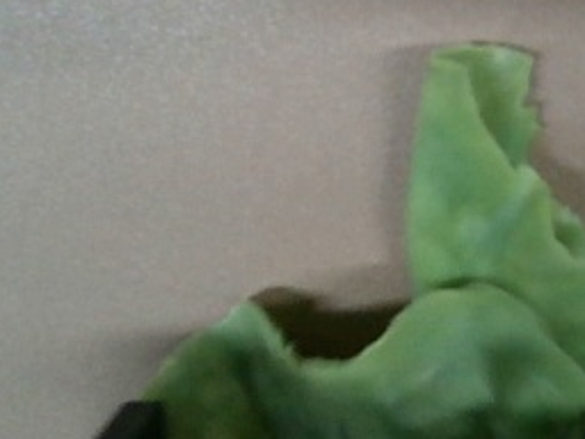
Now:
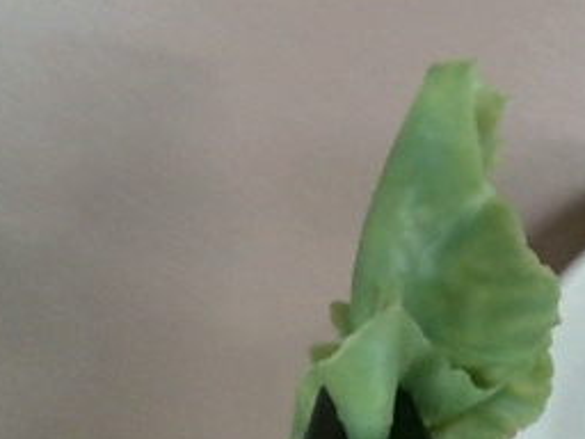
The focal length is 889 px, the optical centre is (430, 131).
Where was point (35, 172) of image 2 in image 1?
out of view
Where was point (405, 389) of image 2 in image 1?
moved
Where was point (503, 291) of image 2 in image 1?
moved
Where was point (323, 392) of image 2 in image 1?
on the gripper
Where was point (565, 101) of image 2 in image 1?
out of view
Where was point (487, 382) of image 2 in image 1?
moved
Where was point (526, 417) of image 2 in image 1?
moved
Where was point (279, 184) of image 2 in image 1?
out of view
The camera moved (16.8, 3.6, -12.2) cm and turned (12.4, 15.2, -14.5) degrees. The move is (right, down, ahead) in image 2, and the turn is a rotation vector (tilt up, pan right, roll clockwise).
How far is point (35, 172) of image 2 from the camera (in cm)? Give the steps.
Same point in image 1: out of view, so can't triangulate
Depth ≈ 27.4 cm
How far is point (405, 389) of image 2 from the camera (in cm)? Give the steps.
Same point in image 1: it moved, so can't triangulate
Depth ≈ 14.2 cm
